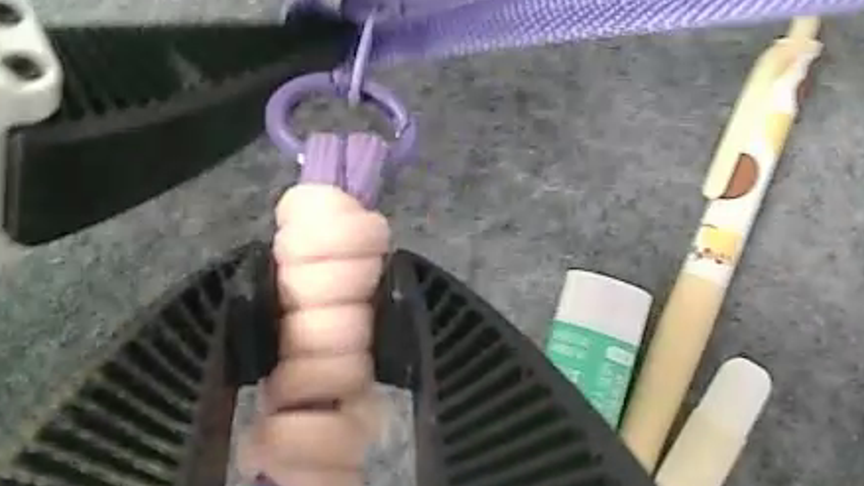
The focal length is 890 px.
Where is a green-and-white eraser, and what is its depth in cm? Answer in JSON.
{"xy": [601, 337], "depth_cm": 20.7}
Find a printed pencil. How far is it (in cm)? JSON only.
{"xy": [729, 229], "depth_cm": 21.5}
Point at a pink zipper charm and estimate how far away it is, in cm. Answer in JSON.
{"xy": [321, 337], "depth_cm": 12.5}
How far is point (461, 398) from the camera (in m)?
0.098
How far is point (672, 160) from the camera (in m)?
0.230
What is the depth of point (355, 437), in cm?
12.3
